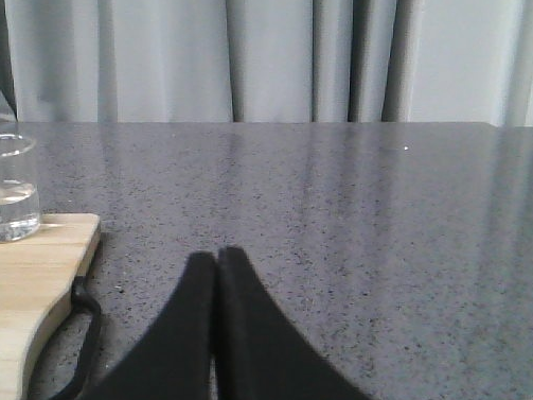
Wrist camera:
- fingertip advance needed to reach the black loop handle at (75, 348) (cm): 11.8
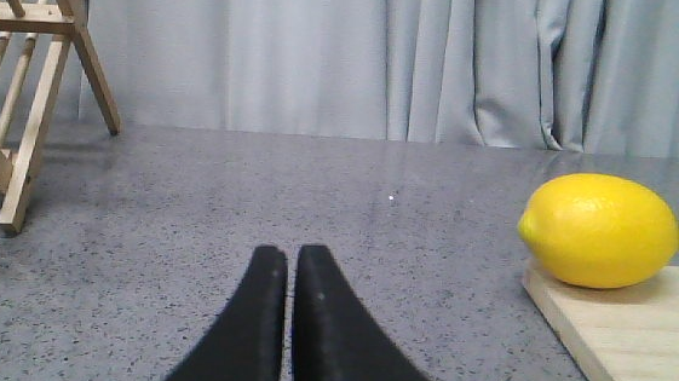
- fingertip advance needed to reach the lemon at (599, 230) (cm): 17.8
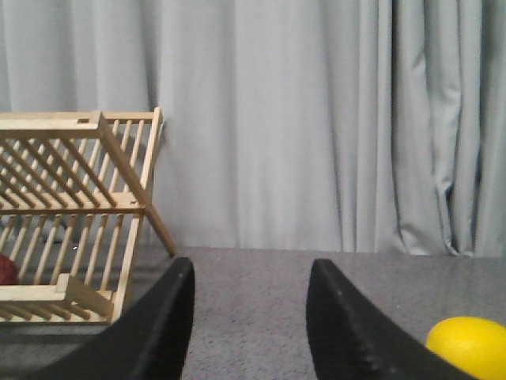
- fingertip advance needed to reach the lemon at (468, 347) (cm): 16.6
